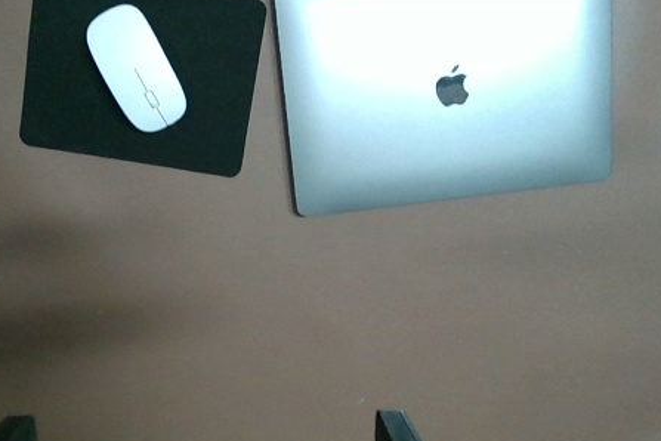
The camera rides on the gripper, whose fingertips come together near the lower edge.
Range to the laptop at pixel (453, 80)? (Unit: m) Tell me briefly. 0.520 metres, roughly.
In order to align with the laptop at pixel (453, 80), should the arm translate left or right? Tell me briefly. Right!
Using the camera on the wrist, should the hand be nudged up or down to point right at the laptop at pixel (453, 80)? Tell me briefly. Should be up.
